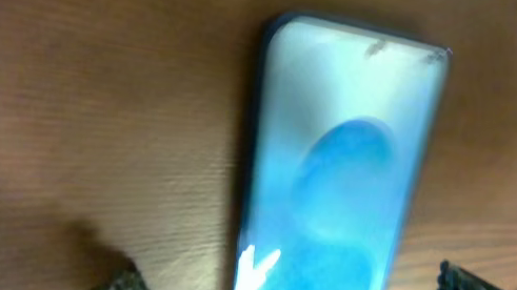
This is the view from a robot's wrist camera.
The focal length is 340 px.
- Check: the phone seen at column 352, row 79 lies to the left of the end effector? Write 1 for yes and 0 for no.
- 0
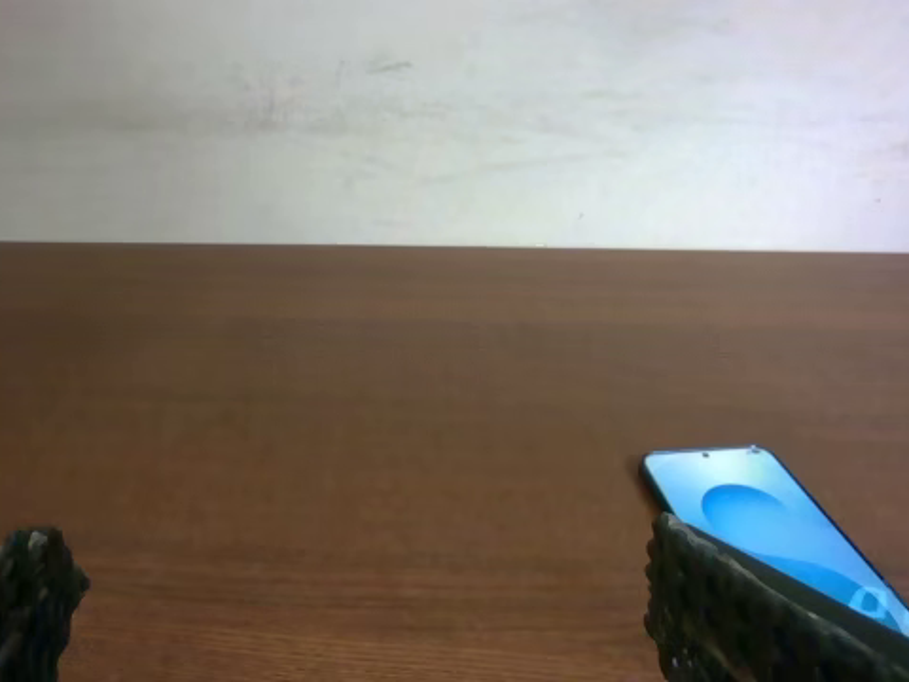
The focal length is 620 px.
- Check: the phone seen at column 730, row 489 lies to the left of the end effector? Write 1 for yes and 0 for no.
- 0
